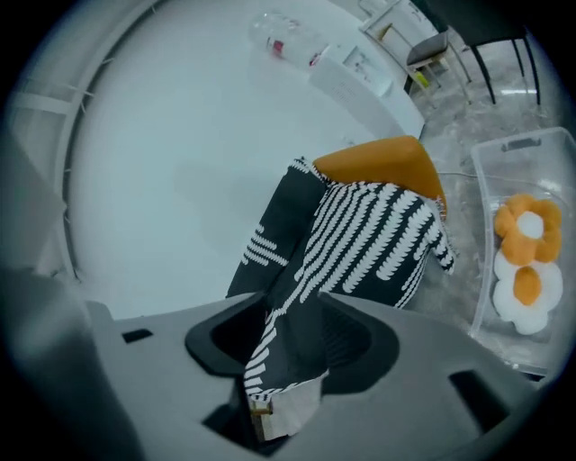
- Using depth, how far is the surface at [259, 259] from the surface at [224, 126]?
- About 88.8 centimeters.
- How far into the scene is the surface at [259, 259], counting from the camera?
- About 90.8 centimeters.
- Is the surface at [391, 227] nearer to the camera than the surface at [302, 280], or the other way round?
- The surface at [391, 227].
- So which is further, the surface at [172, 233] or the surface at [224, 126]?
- The surface at [172, 233].
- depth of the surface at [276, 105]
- About 68.1 centimeters.
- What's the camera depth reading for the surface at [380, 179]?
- About 40.6 centimeters.
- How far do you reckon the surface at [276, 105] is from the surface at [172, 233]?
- About 111.9 centimeters.
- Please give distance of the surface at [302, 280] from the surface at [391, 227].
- About 46.6 centimeters.
